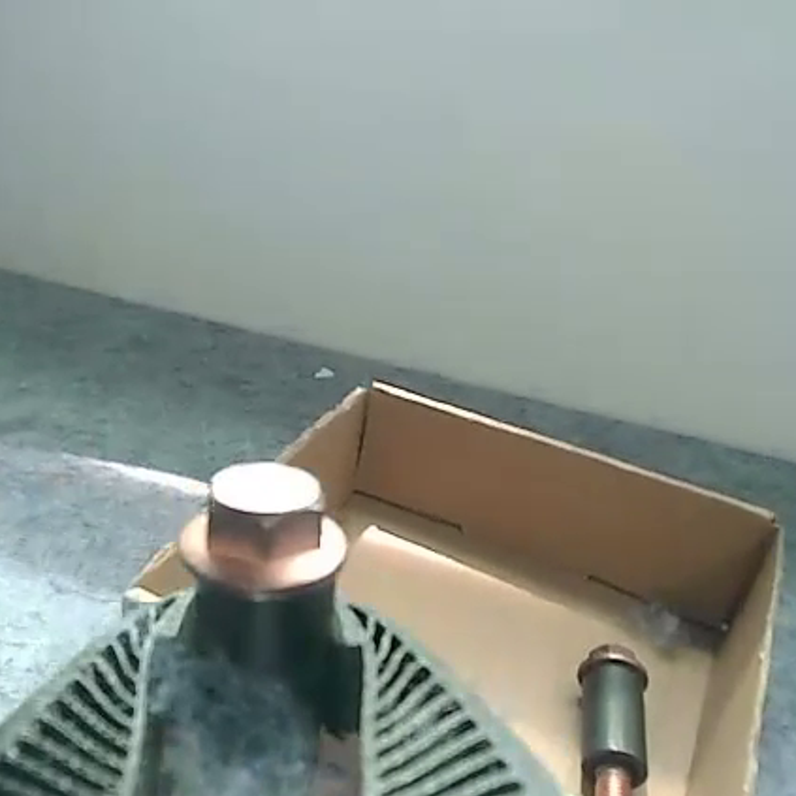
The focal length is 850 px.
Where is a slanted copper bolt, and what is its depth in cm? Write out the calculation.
Position in the image: (614, 678)
Edges: (582, 732), (644, 732)
Span in pixels = 644 − 582 = 62 px
Actual span ≈ 1.7 cm
Depth = focal length × actual span ÷ span in pixels = 850 × 1.7 ÷ 62 = 23.3 cm
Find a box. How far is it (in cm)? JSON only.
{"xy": [522, 550], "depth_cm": 33.4}
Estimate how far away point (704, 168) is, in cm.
37.3
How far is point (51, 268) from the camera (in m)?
0.536
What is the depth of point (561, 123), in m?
0.385
